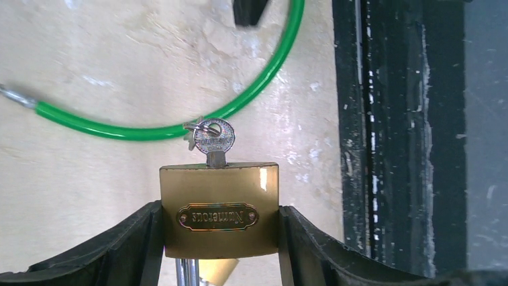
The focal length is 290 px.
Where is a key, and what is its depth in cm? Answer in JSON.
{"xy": [214, 137], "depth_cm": 13.9}
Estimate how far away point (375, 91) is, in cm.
30.3
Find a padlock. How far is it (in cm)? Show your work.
Position in the image: (219, 211)
Edge pixels: (217, 118), (222, 257)
Apparent span = √((222 − 217)² + (257 − 118)²) = 139 px
Real span ≈ 6.7 cm
Depth = focal length × real span / apparent span = 290 × 6.7 / 139 = 14.0 cm
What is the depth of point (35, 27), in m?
0.249
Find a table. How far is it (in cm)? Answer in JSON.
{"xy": [49, 202], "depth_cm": 25.5}
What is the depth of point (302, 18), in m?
0.290
